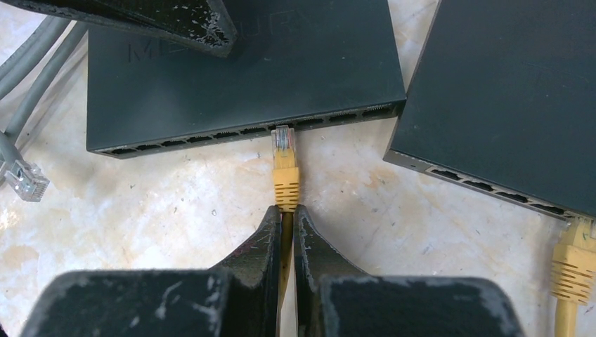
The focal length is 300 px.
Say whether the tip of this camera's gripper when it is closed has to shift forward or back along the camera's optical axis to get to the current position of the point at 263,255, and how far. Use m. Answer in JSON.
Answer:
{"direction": "back", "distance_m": 0.063}

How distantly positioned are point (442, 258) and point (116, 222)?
0.175m

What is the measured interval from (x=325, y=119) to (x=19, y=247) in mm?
195

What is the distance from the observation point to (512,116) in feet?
0.413

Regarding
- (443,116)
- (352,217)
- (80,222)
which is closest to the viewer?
(443,116)

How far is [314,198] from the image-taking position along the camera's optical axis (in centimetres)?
15.7

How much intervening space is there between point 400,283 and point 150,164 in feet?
0.564

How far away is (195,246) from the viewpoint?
16.2 cm

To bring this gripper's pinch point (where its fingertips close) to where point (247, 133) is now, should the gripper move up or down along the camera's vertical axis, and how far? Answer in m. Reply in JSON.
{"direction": "up", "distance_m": 0.040}

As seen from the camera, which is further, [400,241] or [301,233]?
[400,241]

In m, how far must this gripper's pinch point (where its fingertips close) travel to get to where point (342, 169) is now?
0.035

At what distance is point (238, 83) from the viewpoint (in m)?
0.148

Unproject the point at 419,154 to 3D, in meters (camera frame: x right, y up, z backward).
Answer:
(0.052, 0.007, -0.129)

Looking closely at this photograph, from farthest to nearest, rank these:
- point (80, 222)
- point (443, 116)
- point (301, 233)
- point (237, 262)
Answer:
point (80, 222) > point (443, 116) > point (301, 233) > point (237, 262)

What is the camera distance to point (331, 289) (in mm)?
33

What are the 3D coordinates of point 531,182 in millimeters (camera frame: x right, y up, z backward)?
(94, -5, -121)

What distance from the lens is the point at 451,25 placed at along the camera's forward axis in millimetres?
136

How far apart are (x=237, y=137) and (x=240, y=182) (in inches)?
0.97

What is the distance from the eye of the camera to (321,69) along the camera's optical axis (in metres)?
0.144

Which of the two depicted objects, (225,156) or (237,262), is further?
(225,156)

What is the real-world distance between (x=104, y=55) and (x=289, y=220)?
137mm

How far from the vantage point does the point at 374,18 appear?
14.3cm

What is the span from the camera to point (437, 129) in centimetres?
13.0

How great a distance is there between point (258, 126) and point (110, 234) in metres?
0.107

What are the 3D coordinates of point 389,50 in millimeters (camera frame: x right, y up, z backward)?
(42, 56, -140)

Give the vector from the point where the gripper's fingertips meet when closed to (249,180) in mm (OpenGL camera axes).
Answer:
(-23, 15, -15)

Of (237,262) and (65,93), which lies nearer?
(237,262)
